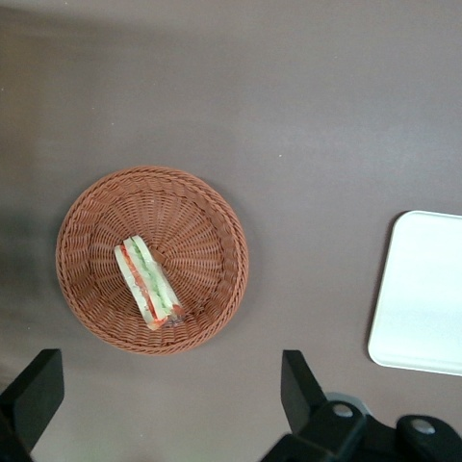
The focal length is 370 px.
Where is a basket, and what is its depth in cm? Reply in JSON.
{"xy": [95, 221], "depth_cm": 60.0}
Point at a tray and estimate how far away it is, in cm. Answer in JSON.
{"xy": [449, 290], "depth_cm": 60.2}
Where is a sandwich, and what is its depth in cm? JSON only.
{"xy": [148, 284], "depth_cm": 53.3}
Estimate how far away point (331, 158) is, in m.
0.578
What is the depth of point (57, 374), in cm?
14.5
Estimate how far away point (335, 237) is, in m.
0.598
